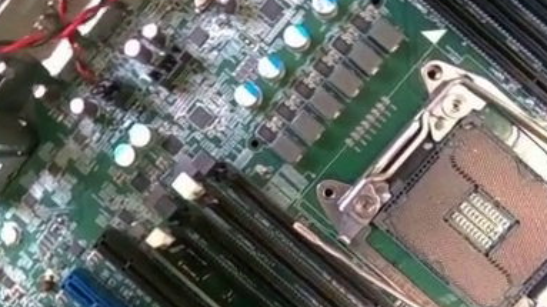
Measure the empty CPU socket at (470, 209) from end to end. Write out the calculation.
Physical size ≈ 5.9 cm
Opposite edges: (420, 165), (544, 275)
Size in pixels = √((544 - 420)² + (275 - 165)²) = 166 px
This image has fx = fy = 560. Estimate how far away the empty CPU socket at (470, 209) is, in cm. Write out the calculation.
Depth = focal length · physical size / size in pixels = 560 · 5.9 / 166 = 19.9 cm
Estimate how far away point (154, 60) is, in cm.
20.5
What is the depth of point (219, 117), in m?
0.206
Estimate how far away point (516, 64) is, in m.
0.191
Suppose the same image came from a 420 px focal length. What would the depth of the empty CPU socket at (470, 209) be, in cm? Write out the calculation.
Depth = focal length · physical size / size in pixels = 420 · 5.9 / 166 = 14.9 cm
